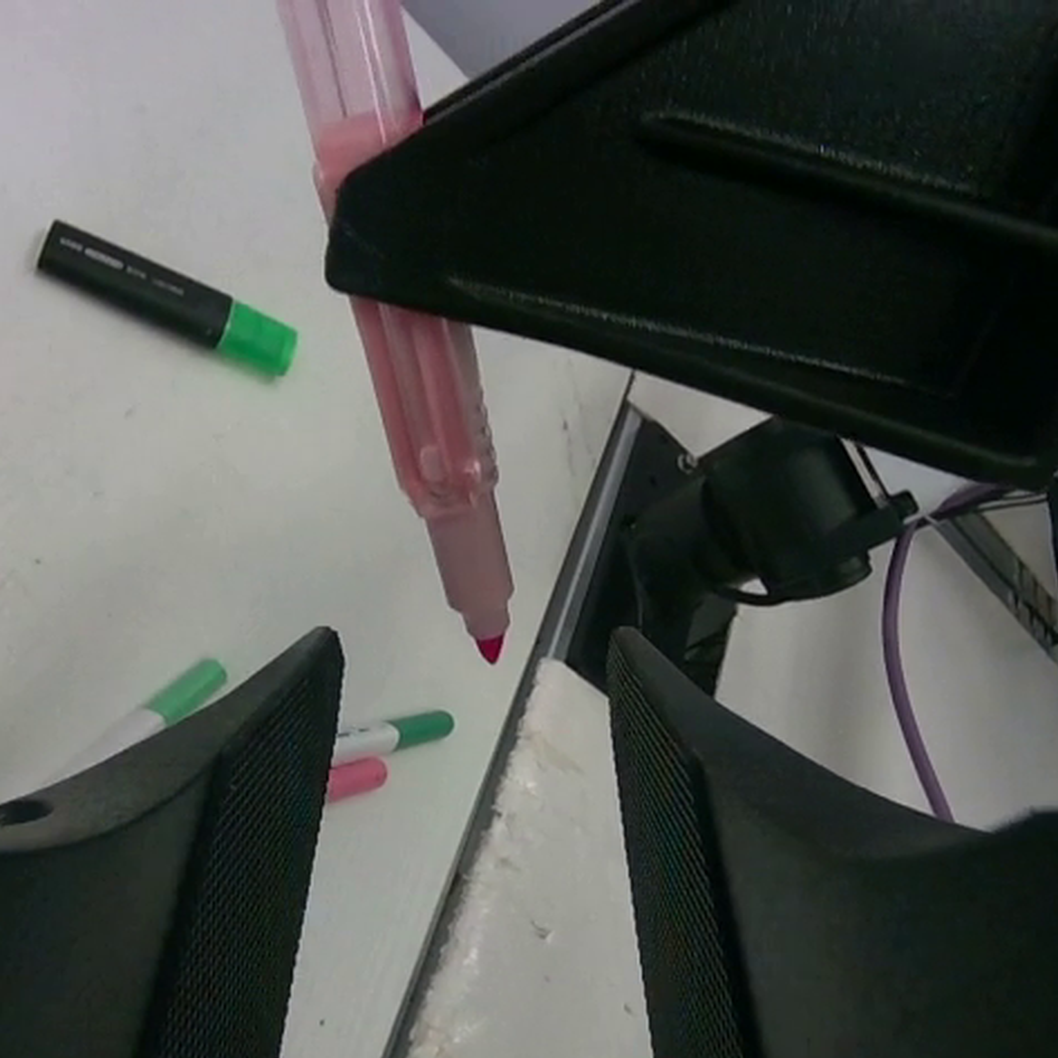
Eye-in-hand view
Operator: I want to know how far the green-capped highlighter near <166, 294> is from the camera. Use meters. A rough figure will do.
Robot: roughly 0.36 m
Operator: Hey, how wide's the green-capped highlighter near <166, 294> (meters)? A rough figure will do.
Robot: roughly 0.02 m
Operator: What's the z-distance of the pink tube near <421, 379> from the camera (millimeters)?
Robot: roughly 107 mm
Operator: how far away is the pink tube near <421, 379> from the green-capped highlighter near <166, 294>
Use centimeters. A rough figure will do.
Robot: roughly 29 cm
